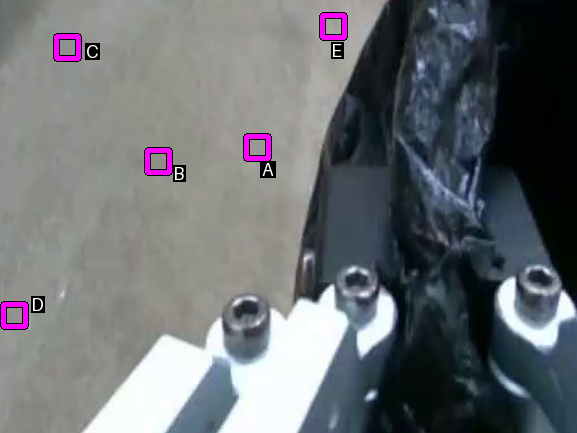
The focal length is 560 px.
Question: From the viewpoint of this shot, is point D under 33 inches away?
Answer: yes

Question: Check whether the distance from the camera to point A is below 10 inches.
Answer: no

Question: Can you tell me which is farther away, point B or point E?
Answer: point E

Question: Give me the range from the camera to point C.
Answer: 24.7 inches

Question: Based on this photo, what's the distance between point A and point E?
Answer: 9.6 inches

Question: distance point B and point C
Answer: 6.2 inches

